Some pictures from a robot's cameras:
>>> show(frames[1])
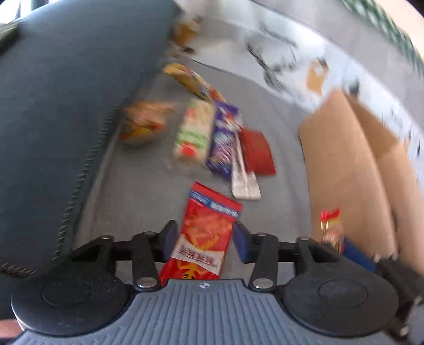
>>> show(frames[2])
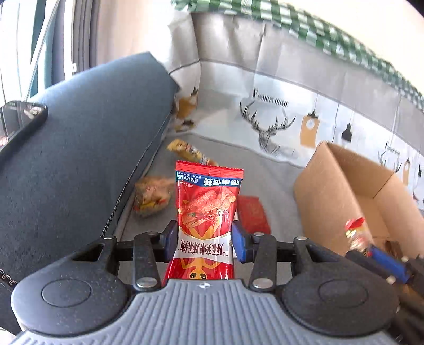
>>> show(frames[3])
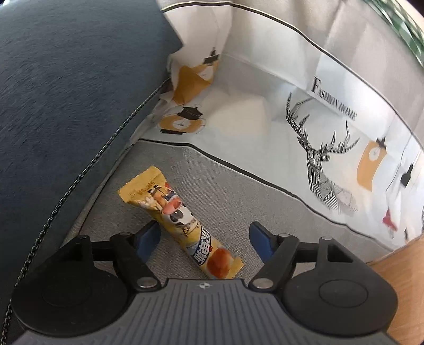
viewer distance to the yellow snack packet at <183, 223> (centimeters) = 13.6
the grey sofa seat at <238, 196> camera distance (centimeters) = 20.7
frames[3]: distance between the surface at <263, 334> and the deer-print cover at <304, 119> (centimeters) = 36.1
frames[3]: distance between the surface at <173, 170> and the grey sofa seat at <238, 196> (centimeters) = 7.4
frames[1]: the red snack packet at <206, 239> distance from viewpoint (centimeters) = 20.2
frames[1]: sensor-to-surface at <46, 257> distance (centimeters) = 10.9
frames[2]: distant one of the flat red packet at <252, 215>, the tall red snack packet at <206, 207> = flat red packet
